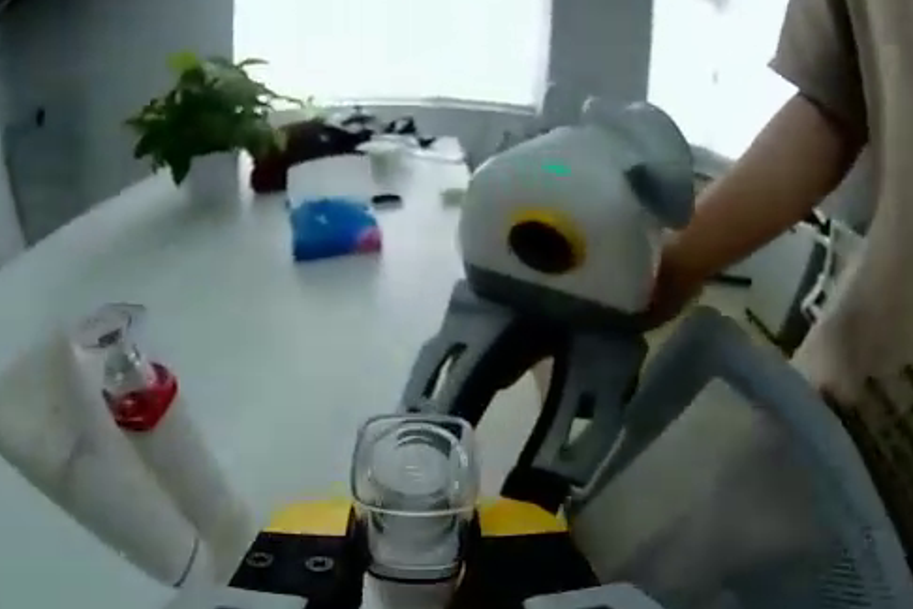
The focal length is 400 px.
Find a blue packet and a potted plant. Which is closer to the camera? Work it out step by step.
Blue packet: pixel (333, 226), depth: about 54.5 cm
Potted plant: pixel (196, 128), depth: about 65.7 cm
Compare the depths: 54.5 < 65.7
Closer to the camera: blue packet
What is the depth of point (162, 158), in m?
0.658
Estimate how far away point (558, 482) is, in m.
0.124
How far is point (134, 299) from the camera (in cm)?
47.0
